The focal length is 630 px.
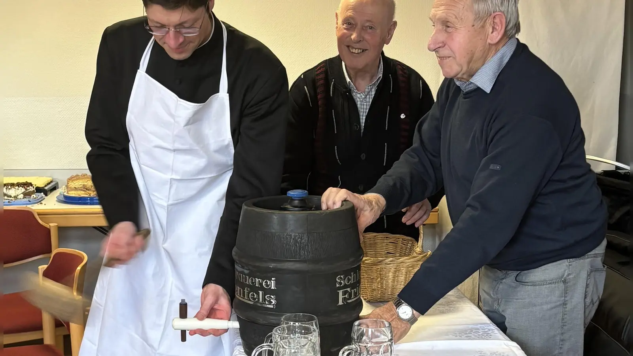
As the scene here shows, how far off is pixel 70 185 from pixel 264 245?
270 centimetres

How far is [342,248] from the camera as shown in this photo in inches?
46.8

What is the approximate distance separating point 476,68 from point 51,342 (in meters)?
2.10

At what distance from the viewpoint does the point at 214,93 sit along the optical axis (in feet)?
5.45

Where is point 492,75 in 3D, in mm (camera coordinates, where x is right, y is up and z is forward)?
(420, 244, 1492)

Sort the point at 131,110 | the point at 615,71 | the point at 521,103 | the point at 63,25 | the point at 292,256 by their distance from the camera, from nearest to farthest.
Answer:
the point at 292,256, the point at 521,103, the point at 131,110, the point at 615,71, the point at 63,25

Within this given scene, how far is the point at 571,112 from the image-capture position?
1431mm

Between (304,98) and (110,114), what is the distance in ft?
2.79

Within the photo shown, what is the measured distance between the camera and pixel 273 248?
3.81 feet

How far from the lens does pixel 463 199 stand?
1.57m

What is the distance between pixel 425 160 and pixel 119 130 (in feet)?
2.85

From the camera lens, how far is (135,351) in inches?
65.1

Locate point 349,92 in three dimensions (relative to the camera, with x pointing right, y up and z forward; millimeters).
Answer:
(124, 324, 2381)

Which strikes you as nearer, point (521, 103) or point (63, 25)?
point (521, 103)

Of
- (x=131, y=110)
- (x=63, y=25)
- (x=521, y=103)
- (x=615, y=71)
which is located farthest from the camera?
(x=63, y=25)

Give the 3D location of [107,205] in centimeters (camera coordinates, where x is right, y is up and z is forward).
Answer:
(-56, -7, 167)

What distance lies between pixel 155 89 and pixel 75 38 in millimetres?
2516

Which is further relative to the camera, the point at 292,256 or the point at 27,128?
the point at 27,128

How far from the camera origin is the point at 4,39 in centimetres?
385

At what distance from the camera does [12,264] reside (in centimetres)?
309

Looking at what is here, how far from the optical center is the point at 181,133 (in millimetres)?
1678

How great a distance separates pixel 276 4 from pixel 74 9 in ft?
4.07
